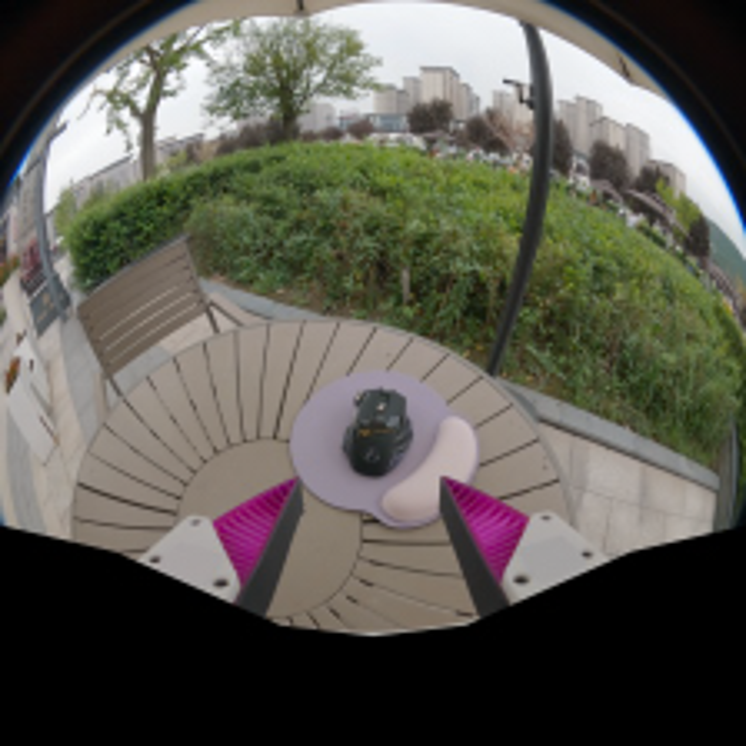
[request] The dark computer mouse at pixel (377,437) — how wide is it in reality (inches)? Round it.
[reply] 3 inches
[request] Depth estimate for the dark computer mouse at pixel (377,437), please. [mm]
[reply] 344 millimetres
